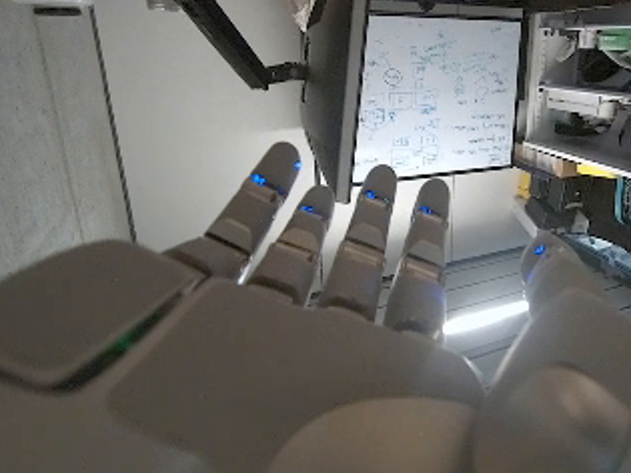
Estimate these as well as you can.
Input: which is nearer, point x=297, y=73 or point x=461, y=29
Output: point x=297, y=73
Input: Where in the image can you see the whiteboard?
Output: x=435, y=91
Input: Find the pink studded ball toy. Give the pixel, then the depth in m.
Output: pink studded ball toy not visible
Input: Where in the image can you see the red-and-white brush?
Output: not in the image
